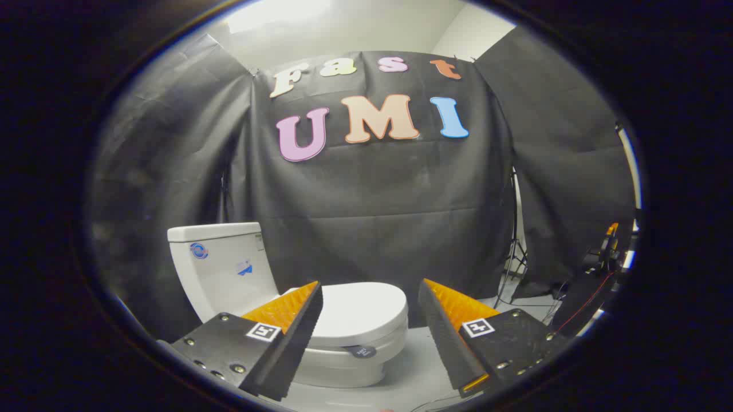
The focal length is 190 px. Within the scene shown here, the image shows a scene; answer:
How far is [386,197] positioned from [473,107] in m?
0.745

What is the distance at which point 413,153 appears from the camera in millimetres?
779

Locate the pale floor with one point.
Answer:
[413,372]

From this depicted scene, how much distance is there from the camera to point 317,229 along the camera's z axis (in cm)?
81.3

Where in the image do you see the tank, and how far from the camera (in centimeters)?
(220, 269), 32.9 centimeters

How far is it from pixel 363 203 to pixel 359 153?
26.0 cm

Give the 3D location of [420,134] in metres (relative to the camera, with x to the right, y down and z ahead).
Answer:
(0.223, -0.414, 0.771)

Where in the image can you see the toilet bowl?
(343, 367)

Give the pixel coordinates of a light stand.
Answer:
(512,256)

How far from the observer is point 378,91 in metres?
0.762

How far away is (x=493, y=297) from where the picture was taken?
803 millimetres

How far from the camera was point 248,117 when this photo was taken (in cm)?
77.4

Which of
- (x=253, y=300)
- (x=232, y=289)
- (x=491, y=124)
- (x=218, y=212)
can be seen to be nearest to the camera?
(x=232, y=289)

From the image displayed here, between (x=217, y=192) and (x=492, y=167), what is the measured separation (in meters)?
1.300

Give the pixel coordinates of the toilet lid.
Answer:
(358, 311)

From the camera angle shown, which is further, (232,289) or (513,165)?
(513,165)

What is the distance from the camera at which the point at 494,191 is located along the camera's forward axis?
752 millimetres

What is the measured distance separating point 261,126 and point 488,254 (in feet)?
4.656

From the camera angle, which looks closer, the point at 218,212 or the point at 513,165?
the point at 218,212

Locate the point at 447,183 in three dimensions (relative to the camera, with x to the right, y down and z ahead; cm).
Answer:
(33.0, -14.8, 76.4)

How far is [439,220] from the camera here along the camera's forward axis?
0.768m

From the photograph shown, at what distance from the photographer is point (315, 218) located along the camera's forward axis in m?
0.812
